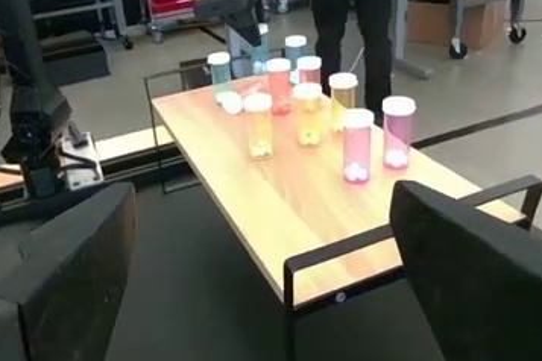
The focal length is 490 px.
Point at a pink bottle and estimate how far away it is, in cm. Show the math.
Pixel: (397, 105)
Opposite edges: (399, 96), (399, 169)
Size in the image = 169 − 96 = 73 px
True size ≈ 6.6 cm
Distance = focal length × true size ÷ size in the image = 490 × 6.6 ÷ 73 = 44.3 cm
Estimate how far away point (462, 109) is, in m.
2.693
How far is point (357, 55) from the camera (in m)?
3.502
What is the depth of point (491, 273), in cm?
7.3
